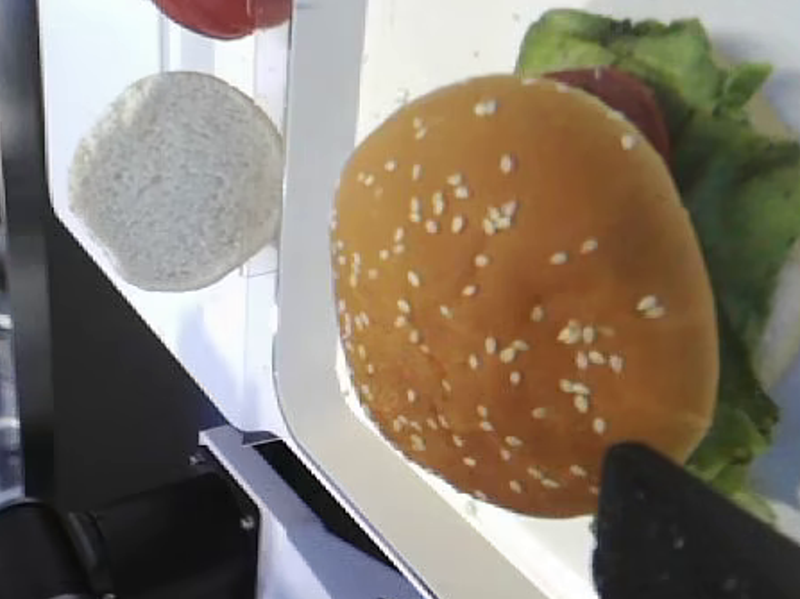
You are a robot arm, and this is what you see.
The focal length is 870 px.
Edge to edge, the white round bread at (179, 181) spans 8.0 centimeters.
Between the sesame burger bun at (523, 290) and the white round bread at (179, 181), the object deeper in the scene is the white round bread.
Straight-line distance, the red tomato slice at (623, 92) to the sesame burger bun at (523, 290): 5.5 centimeters.
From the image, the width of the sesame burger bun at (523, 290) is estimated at 7.5 centimeters.
